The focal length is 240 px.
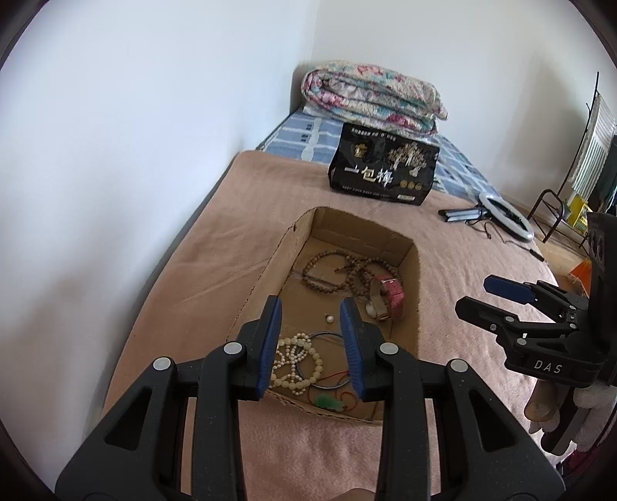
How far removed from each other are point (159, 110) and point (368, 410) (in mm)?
444

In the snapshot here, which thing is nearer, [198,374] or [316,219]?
[198,374]

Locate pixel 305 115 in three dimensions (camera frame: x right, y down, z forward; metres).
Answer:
(-0.019, -0.626, 1.045)

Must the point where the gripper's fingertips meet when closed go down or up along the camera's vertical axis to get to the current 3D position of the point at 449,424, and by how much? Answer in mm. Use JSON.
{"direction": "down", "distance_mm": 20}

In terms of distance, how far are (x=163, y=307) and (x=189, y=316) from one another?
40 millimetres

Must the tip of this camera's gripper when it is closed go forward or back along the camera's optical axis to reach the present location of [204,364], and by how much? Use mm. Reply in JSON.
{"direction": "back", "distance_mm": 66}

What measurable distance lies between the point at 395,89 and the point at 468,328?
3.409 feet

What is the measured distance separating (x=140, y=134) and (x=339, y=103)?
0.989m

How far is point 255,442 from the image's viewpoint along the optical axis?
0.170 metres

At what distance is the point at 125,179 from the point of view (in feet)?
0.695

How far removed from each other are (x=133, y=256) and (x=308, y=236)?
267 mm

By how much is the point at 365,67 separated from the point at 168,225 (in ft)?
3.539

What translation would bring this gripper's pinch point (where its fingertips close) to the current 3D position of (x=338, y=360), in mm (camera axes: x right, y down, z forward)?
(32, 98, 115)

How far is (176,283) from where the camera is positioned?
28.4 centimetres

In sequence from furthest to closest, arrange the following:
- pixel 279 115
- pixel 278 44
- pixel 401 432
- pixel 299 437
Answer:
pixel 279 115, pixel 278 44, pixel 299 437, pixel 401 432

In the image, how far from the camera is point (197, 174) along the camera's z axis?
38.8 cm

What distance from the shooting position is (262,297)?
0.251 m

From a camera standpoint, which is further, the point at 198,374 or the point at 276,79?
the point at 276,79

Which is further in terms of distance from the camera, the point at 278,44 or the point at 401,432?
the point at 278,44

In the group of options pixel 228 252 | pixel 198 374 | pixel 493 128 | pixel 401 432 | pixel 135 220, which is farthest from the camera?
pixel 493 128

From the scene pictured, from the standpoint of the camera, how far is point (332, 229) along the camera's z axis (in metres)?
0.369

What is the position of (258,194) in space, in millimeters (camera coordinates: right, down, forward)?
(-102, -97, 461)

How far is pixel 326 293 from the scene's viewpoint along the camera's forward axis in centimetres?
31.1

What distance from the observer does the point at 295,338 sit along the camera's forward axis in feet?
0.814

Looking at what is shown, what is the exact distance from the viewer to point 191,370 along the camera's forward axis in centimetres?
6.8

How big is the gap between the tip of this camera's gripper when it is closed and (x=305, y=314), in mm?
164

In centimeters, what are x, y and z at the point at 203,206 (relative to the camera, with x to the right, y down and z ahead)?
(-21.3, -7.3, 44.0)
